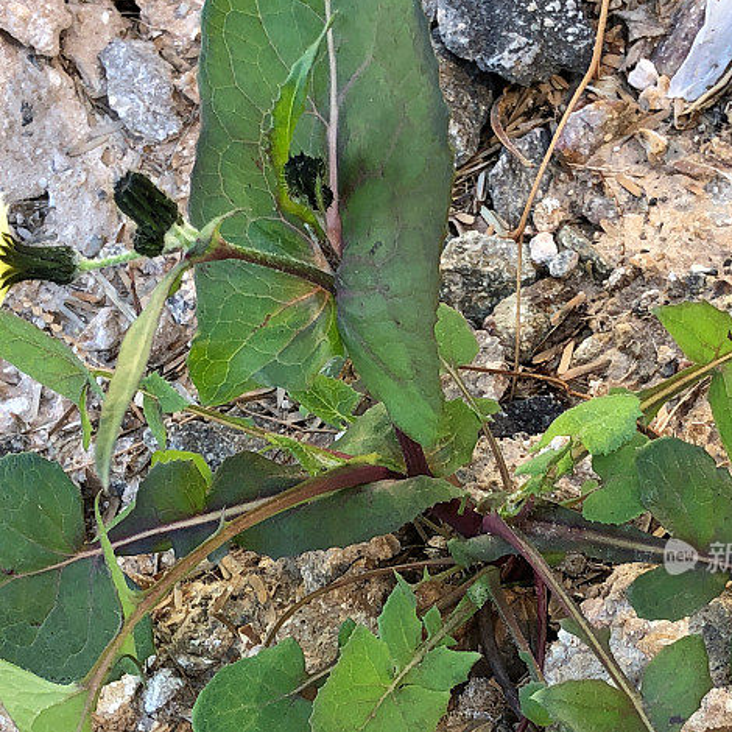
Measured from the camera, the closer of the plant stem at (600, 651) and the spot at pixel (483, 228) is the plant stem at (600, 651).
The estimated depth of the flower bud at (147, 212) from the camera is 23cm.
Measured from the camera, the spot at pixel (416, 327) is 27cm away.
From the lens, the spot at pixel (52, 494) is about 33cm away.
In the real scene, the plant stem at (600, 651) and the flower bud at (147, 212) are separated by 12cm, point to point.
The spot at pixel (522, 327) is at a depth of 38cm.
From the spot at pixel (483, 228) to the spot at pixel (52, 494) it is 13cm.
